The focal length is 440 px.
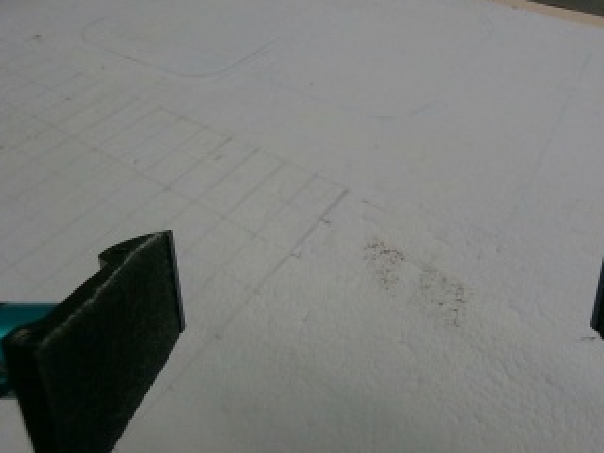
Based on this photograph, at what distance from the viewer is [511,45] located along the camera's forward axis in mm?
309

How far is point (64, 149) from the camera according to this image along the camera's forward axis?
0.255 m

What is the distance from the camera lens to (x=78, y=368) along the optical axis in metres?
0.064

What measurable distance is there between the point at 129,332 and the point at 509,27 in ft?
1.177

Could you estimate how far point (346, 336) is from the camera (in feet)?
0.543

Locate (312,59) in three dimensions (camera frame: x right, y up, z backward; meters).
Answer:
(0.008, 0.116, -0.308)

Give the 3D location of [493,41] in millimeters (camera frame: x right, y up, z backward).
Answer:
(141, 136, -313)

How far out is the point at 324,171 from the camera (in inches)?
9.00

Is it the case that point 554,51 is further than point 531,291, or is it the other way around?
point 554,51

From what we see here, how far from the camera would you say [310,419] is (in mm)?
146

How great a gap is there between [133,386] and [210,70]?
267 millimetres

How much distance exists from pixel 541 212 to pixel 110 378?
19.5 cm

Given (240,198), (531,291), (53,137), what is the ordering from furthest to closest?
(53,137)
(240,198)
(531,291)

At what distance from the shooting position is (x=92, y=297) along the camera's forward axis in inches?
2.68

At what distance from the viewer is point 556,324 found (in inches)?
6.36

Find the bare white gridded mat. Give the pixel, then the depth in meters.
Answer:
[336, 139], 0.246 meters

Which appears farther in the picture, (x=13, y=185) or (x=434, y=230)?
(x=13, y=185)

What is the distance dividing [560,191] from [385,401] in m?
0.138
